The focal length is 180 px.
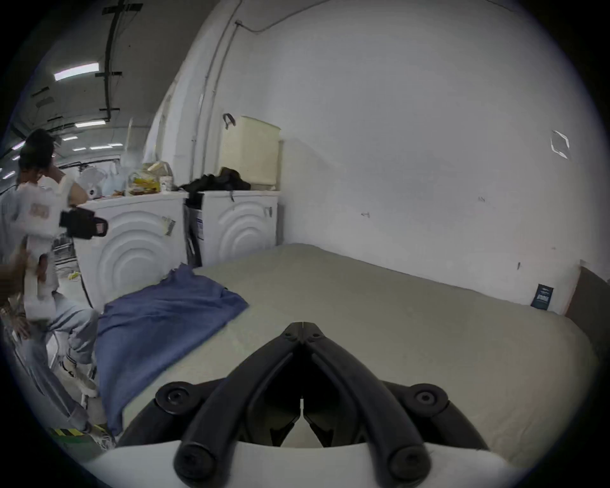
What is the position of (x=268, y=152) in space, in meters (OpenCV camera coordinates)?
(-0.253, -0.641, 1.132)

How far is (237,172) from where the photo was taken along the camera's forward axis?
0.920 m

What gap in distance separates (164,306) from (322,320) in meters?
0.461

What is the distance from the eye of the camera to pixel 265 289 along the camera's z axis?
600 mm

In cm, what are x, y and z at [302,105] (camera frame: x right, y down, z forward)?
(-2.1, -105.3, 111.1)

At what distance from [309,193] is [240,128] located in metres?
0.632

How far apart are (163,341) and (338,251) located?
1.033 m

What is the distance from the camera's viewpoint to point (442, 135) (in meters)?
0.643

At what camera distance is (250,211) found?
103.8 centimetres

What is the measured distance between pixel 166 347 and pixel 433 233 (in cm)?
113.1

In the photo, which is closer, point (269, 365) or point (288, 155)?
point (269, 365)

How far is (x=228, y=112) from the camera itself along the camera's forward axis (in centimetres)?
142.9

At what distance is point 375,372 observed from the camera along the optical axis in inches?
11.52

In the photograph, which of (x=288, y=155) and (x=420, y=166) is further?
(x=288, y=155)

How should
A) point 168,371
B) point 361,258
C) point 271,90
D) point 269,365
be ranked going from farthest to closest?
point 271,90 → point 361,258 → point 168,371 → point 269,365

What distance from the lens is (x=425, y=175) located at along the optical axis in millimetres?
755

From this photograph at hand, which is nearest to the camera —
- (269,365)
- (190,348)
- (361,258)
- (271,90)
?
(269,365)

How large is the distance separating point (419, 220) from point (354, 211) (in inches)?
15.06

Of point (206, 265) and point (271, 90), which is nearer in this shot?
point (206, 265)

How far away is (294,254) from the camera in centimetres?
101.4

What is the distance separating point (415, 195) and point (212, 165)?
5.584 ft

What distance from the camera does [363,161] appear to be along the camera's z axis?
37.36 inches

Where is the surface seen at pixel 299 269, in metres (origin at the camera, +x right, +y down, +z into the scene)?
(-0.027, 0.113, 0.801)
